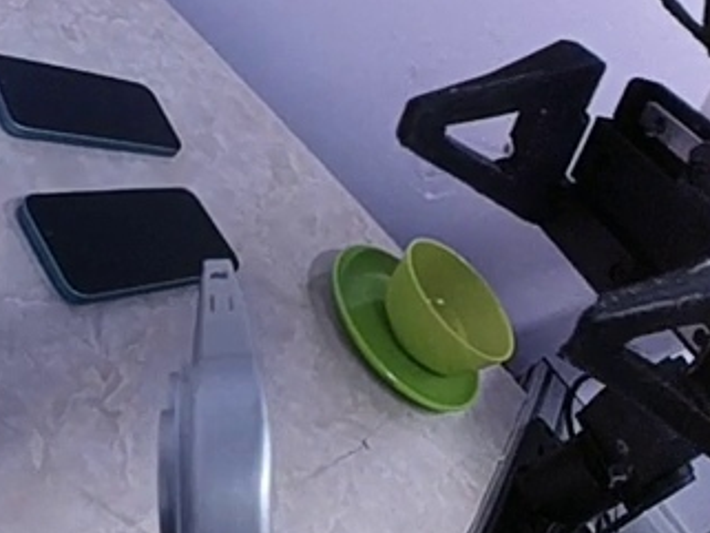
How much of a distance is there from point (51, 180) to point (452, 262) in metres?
0.319

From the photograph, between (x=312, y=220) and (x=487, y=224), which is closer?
(x=312, y=220)

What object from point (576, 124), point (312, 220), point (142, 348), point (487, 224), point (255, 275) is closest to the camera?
point (576, 124)

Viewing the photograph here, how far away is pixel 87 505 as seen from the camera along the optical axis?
31.7 centimetres

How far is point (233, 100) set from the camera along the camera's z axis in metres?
0.670

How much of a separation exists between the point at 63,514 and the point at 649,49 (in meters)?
0.597

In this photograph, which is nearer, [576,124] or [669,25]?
[576,124]

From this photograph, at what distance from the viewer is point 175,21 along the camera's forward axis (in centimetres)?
69.8

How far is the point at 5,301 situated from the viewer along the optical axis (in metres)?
0.356

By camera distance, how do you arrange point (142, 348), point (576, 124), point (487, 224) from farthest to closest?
point (487, 224) > point (142, 348) > point (576, 124)

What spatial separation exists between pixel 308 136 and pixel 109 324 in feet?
1.425

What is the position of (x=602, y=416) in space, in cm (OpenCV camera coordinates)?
(17.4, 10.3, 52.1)

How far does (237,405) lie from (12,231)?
1.186ft

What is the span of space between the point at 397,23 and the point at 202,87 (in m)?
0.206

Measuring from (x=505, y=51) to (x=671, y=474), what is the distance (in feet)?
1.311

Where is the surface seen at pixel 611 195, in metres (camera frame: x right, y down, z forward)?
(0.089, -0.024, 0.261)

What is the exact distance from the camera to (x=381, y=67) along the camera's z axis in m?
0.743

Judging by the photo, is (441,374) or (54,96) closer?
(54,96)

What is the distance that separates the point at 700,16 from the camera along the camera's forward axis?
621mm

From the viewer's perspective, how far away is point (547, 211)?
0.902 ft

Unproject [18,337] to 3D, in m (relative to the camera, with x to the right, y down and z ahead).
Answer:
(-0.160, 0.035, 0.349)

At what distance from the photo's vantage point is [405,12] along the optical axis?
0.719m

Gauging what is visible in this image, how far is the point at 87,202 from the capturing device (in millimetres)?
430
